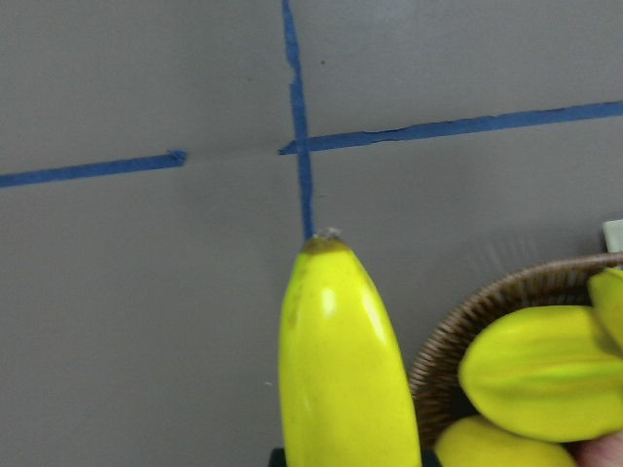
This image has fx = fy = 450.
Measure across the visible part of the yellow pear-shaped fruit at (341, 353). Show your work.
Actual size ≈ 3.6 cm
Edges: (279, 359), (398, 349)
Size in the image = √((398 − 279)² + (359 − 349)²) = 119 px
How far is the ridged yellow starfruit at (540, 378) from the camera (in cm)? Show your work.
Actual size ≈ 7.0 cm
Edges: (540, 306), (540, 439)
Size in the image = 439 − 306 = 133 px
Depth = focal length × actual size ÷ size in the image = 450 × 7.0 ÷ 133 = 23.7 cm
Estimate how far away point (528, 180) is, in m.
0.305
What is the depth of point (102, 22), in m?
0.342
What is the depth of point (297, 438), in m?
0.127
